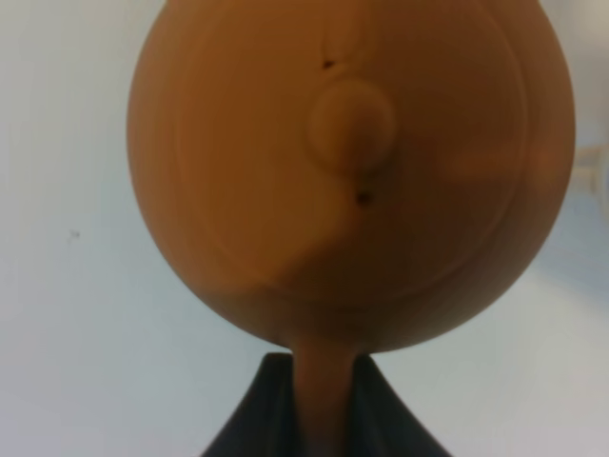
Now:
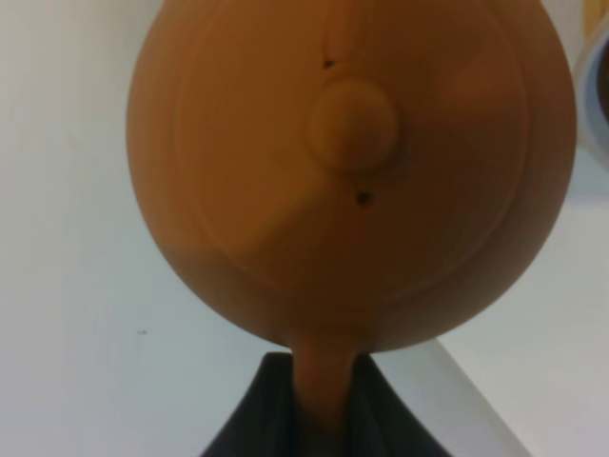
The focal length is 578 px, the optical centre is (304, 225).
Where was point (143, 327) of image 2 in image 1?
[79, 229]
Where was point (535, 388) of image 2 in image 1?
[420, 412]
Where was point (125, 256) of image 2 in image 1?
[91, 151]
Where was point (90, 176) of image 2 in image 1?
[89, 58]
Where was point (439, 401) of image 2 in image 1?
hidden
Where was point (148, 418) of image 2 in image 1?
[45, 323]
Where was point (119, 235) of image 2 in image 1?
[94, 128]
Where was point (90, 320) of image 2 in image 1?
[26, 203]
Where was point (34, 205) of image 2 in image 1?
[17, 63]
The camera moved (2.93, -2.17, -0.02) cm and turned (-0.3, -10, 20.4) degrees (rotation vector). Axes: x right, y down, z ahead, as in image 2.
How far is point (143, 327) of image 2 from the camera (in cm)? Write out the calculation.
In image 1: (79, 229)
Lens distortion: small
Corrected for the turn = (79, 229) rotated by (0.3, 10, -20.4) degrees = (201, 283)
Shift in x = 201 − 143 = 58 px
Pixels from centre = 201 − 304 = -103 px
Depth = (focal length × move right − pixels from centre × move ahead) / shift = (578 × 2.93 − (-103) × (-0.02)) / 58 = (1693.54 − 2.06) / 58 = 1691.48 / 58 = 29.2 cm
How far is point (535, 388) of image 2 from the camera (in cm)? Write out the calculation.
In image 1: (420, 412)
Lens distortion: small
Corrected for the turn = (420, 412) rotated by (0.3, 10, -20.4) degrees = (590, 346)
Shift in x = 590 − 535 = 55 px
Pixels from centre = 590 − 304 = 286 px
Depth = (focal length × move right − pixels from centre × move ahead) / shift = (578 × 2.93 − 286 × (-0.02)) / 55 = (1693.54 − (-5.72)) / 55 = 1699.26 / 55 = 30.9 cm
